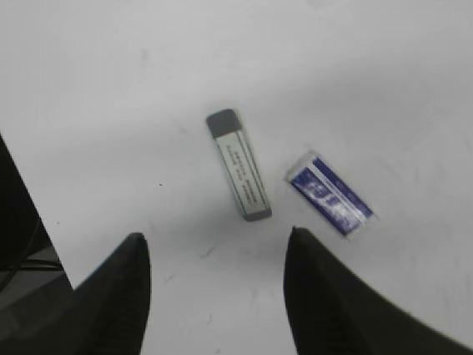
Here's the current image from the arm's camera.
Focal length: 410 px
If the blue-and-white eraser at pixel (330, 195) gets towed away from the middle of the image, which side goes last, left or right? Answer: Left
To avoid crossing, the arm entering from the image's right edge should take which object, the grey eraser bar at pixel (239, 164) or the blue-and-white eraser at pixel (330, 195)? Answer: The blue-and-white eraser
